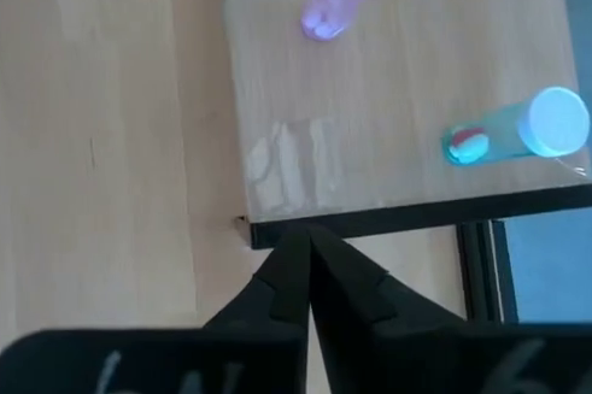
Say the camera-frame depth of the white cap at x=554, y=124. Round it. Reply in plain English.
Depth: 0.15 m.
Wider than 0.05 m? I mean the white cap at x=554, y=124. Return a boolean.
False
